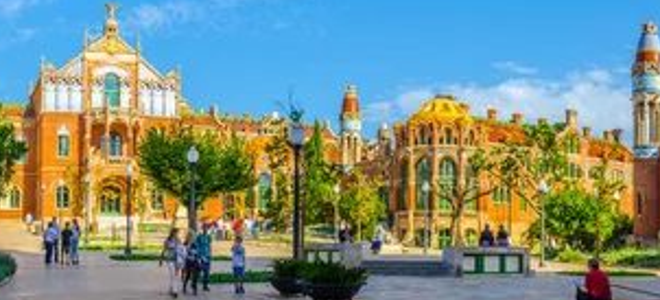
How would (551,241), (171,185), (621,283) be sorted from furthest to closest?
(551,241) → (171,185) → (621,283)

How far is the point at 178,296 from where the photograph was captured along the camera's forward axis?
2645 cm

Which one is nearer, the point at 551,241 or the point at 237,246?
the point at 237,246

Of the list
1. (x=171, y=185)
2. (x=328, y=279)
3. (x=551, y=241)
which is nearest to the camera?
(x=328, y=279)

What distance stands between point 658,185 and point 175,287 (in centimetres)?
5327

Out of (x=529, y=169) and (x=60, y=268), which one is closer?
(x=60, y=268)

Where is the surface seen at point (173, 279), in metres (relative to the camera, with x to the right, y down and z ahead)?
(-3.64, 3.00, 26.61)

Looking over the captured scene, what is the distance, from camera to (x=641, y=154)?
76856 millimetres

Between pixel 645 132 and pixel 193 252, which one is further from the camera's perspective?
pixel 645 132

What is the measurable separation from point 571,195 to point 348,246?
3036 centimetres

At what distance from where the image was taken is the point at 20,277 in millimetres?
33677

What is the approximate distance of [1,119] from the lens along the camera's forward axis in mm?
35715

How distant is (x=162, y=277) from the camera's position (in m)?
33.4

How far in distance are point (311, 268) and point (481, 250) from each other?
48.2ft

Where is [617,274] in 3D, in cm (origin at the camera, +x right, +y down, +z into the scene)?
(1050, 454, 4152)

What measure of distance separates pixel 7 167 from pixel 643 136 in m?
54.6

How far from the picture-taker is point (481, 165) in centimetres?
7130

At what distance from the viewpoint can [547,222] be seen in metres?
61.5

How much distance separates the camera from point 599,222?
192 feet

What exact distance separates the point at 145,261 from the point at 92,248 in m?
11.3

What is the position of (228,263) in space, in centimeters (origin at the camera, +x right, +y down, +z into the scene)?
(-377, 422, 4237)

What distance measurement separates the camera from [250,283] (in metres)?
30.9

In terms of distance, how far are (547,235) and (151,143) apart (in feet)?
78.2
